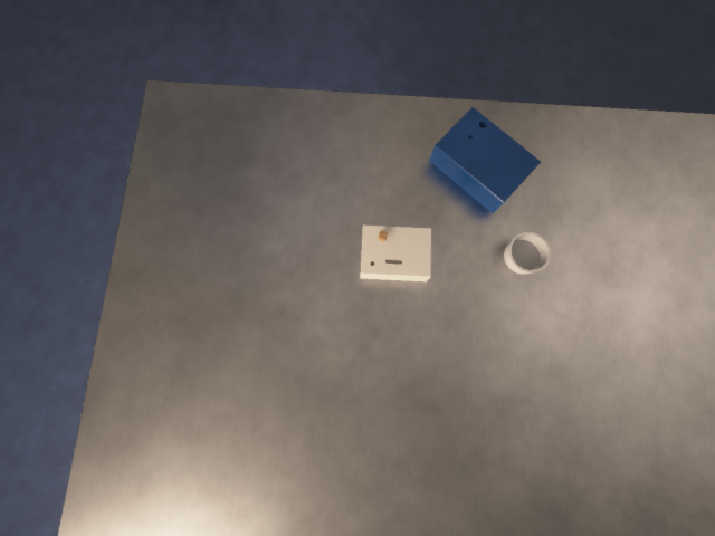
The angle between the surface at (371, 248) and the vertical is 90°.
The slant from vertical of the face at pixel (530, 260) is 89°.
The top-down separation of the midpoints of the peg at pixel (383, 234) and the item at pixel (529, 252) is 6 inches.
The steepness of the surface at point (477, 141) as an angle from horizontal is 2°.
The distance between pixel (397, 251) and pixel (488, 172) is 5 inches.
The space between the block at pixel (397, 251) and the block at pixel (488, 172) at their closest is 3 inches.
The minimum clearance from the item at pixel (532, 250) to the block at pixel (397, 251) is 3 inches.
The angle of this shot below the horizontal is 79°.
